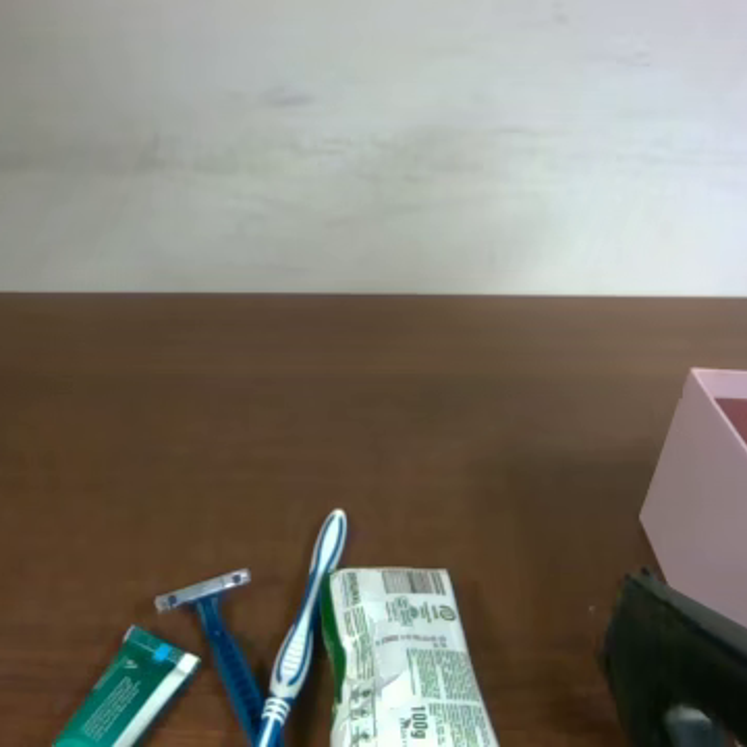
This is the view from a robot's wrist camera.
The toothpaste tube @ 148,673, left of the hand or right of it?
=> My answer: left.
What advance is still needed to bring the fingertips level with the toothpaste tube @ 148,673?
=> I'd say 12.1 cm.
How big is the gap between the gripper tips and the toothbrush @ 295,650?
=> Distance is 20.0 cm.
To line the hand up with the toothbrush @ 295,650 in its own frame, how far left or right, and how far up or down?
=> Shift 0.4 cm right and 15.3 cm down.
